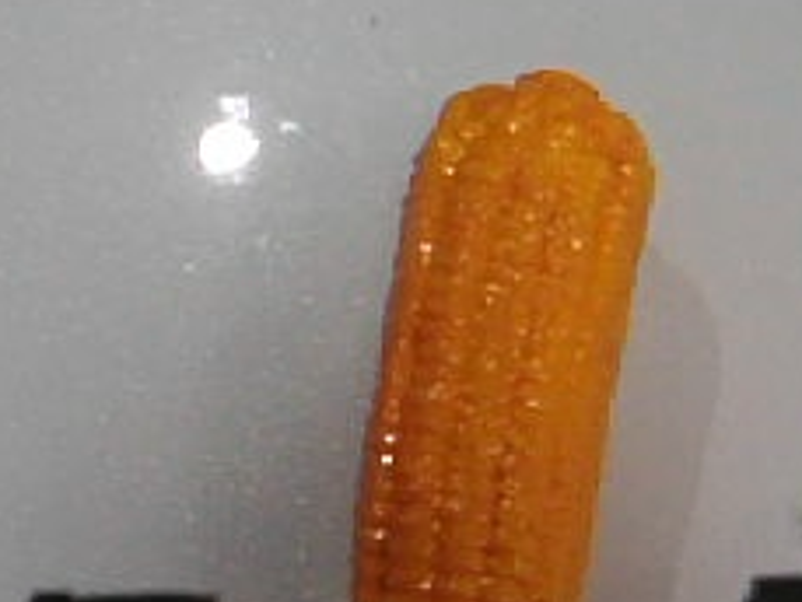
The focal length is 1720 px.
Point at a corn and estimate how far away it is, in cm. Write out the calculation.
Location: (534, 180)
Endpoints: (370, 430), (601, 470)
Span in the image = sqrt((601 - 370)^2 + (470 - 430)^2) = 234 px
Real span ≈ 4.2 cm
Distance from the camera = focal length * real span / span in the image = 1720 * 4.2 / 234 = 30.9 cm
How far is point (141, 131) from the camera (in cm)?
37.5
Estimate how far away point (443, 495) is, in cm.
28.2
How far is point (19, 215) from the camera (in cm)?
36.9
